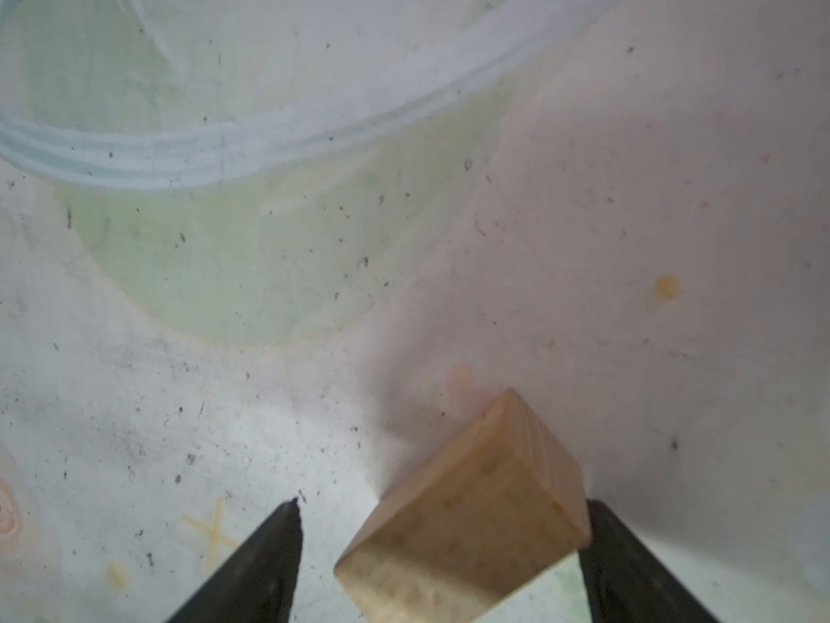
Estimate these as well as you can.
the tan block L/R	right
